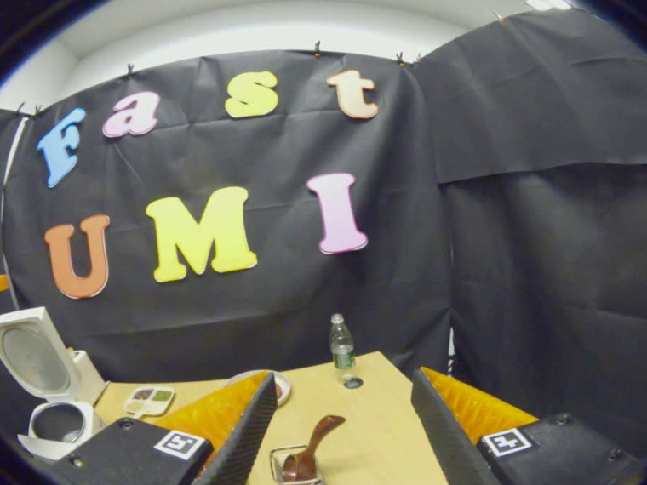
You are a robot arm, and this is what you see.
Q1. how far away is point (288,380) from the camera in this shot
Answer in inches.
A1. 26.5 inches or so.

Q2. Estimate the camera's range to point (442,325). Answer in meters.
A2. 1.060 meters from the camera.

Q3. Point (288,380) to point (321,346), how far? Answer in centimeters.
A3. Best guess: 27.9 centimeters.

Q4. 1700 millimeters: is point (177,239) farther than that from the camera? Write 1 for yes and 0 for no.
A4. 0

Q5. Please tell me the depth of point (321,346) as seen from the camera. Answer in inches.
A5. About 36.8 inches from the camera.

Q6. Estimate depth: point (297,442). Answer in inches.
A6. Somewhere near 17.0 inches.

